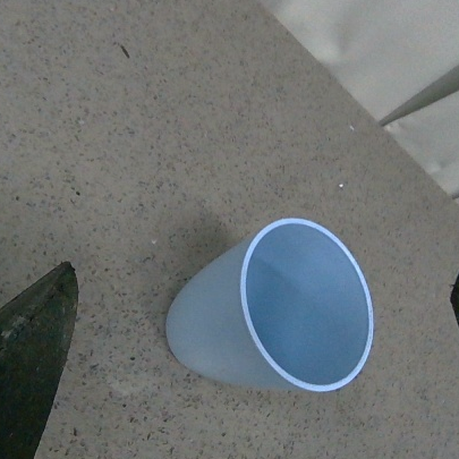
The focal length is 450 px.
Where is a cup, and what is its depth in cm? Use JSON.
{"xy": [274, 316], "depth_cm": 26.9}
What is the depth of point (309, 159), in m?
0.40
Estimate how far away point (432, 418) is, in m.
0.37
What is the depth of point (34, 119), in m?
0.28
